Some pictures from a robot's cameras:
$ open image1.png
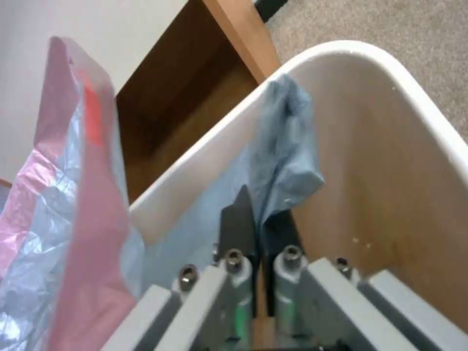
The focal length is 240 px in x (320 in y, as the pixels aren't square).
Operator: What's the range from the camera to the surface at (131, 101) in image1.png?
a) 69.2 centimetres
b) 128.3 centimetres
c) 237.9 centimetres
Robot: a
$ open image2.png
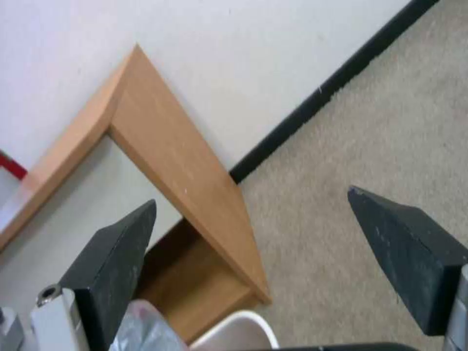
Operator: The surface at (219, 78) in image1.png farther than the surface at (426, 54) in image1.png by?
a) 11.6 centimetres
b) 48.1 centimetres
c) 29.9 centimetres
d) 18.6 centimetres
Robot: d
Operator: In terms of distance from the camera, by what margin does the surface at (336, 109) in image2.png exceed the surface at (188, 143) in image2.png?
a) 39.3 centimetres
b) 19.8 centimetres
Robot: b
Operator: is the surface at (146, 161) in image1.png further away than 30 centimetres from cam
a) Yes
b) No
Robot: a
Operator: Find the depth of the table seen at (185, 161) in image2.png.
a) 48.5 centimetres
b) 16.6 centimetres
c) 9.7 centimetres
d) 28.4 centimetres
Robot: a
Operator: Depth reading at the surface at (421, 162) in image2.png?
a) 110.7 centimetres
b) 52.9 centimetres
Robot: b
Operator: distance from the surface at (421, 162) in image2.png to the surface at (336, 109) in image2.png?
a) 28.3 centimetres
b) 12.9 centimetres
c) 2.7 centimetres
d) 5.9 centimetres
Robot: a
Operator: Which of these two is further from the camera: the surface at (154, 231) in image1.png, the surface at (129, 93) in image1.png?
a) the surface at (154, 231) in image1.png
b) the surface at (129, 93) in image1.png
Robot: b
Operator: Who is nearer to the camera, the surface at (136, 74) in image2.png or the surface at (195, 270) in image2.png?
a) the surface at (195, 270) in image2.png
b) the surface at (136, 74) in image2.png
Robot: b
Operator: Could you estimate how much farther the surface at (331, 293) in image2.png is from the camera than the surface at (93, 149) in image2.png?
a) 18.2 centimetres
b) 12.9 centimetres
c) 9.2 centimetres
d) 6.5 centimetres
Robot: a
